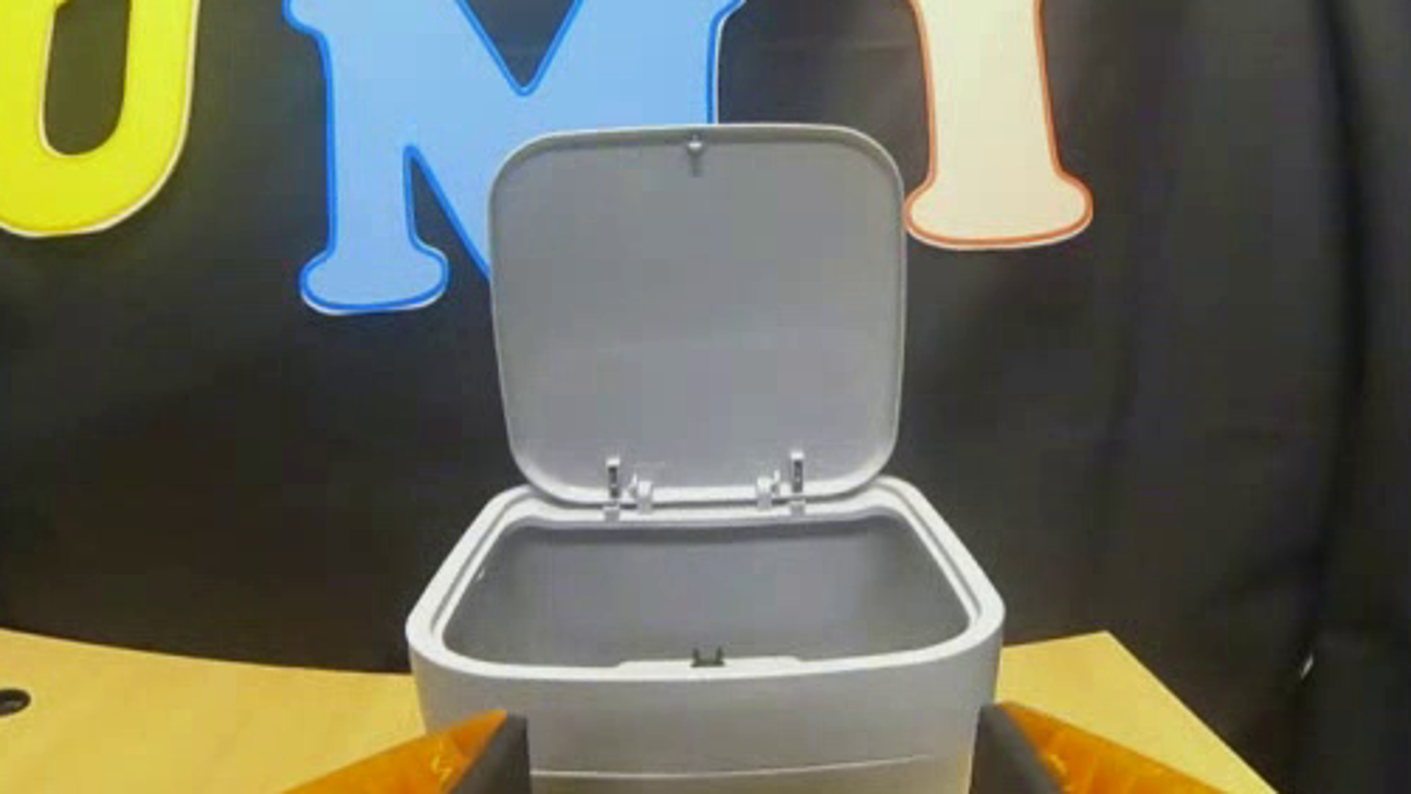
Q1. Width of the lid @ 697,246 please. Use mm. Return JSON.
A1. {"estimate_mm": 189}

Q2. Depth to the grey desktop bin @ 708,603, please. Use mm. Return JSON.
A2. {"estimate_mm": 429}

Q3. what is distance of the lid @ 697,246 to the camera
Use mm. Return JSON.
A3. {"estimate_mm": 397}

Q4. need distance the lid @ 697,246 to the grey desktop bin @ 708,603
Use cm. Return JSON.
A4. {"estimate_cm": 19.8}

